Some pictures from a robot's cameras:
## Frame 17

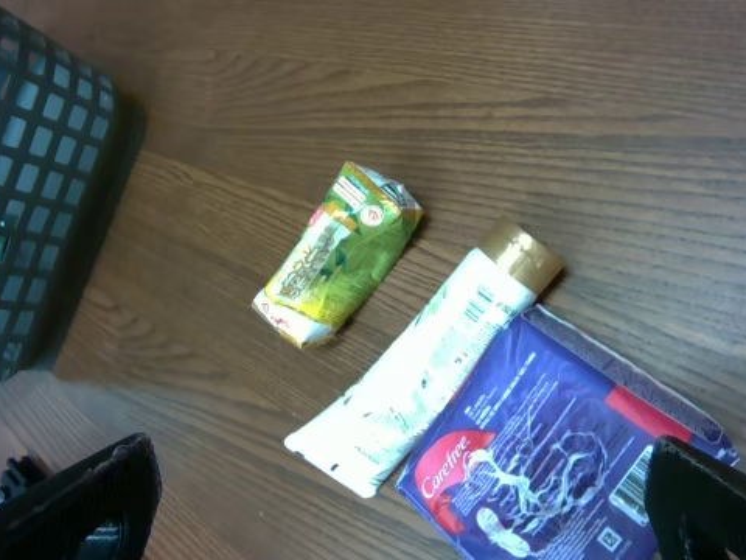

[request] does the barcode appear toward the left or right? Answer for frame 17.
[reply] right
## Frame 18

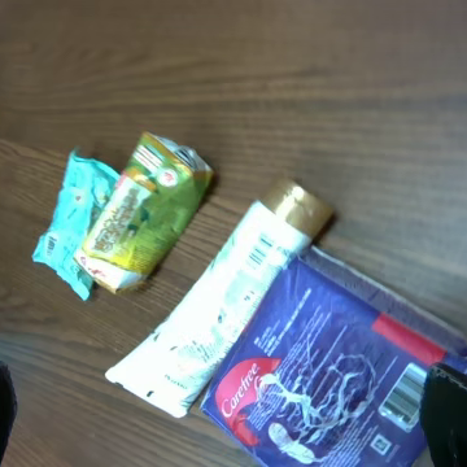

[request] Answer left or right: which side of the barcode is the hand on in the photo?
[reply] left
